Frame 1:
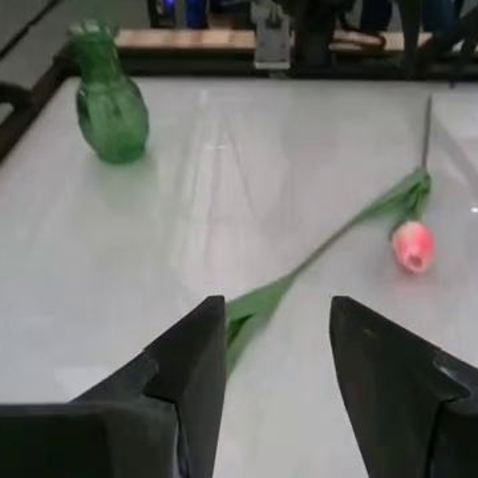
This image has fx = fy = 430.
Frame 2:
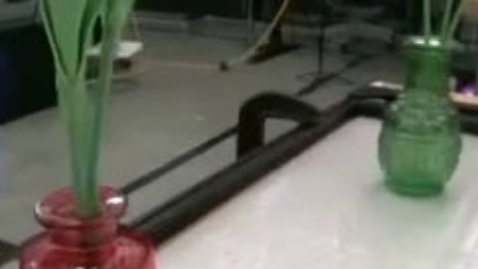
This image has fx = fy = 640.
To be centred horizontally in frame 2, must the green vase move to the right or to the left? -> Left
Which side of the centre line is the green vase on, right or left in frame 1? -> Left
